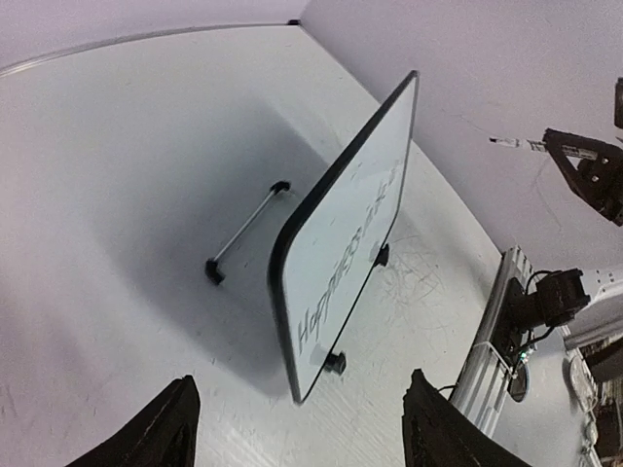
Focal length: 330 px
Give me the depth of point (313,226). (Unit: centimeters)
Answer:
15.7 cm
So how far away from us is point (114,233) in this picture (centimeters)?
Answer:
28.2 cm
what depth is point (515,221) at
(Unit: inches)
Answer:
24.2 in
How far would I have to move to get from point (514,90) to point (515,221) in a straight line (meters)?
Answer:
0.274 m
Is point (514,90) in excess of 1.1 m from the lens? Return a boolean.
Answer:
False
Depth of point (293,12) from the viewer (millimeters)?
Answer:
684 mm
